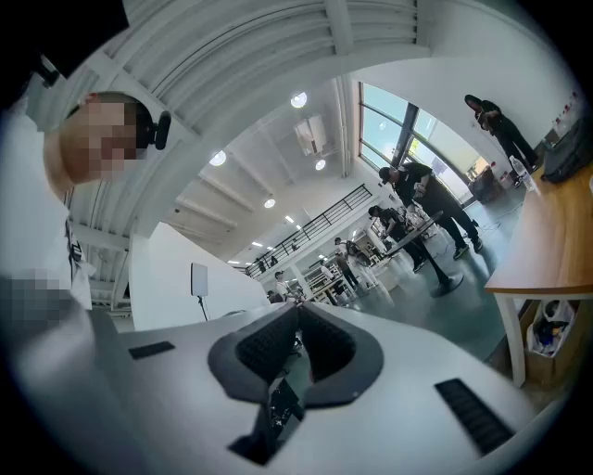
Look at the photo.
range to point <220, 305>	2.862 meters
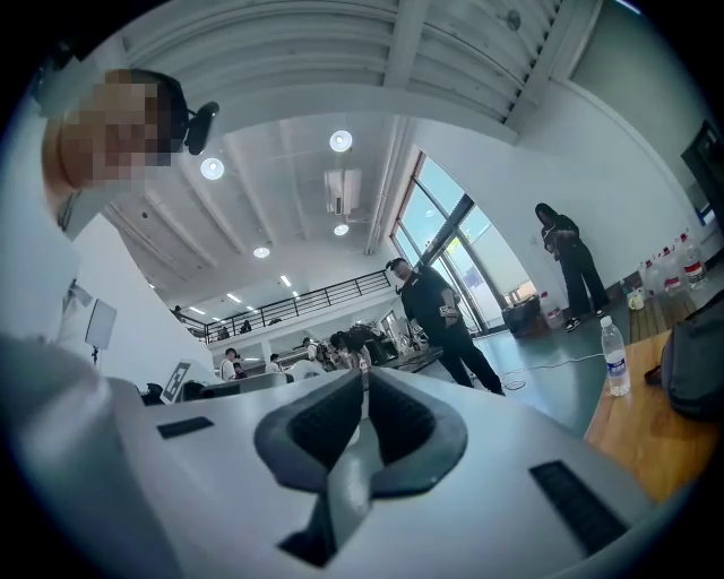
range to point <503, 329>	2.963 meters
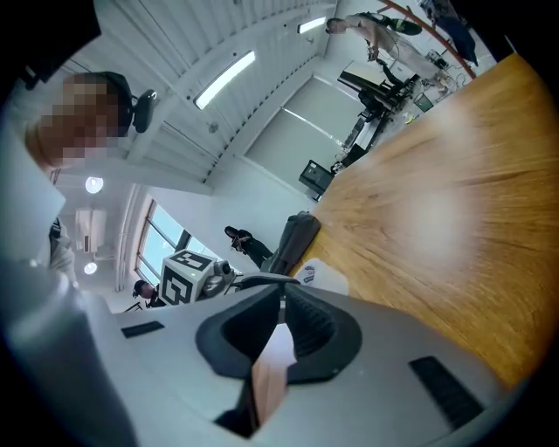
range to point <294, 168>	3.027 meters
